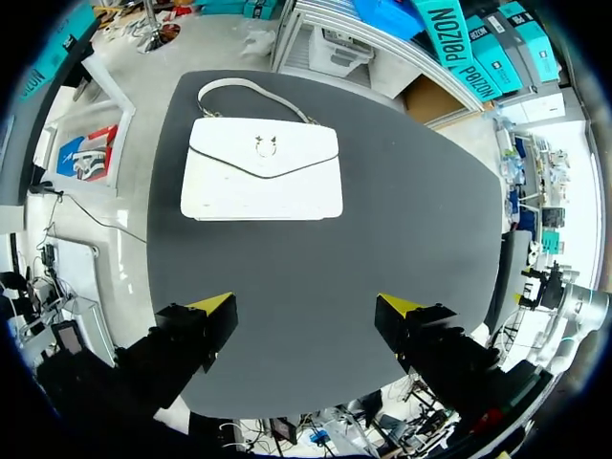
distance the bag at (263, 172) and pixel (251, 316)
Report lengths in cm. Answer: 21.1
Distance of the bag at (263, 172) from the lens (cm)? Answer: 22.1
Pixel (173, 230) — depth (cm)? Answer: 24.3
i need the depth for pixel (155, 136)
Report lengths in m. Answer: 0.759
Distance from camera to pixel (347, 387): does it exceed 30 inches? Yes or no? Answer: no
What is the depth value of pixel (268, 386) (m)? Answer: 0.295
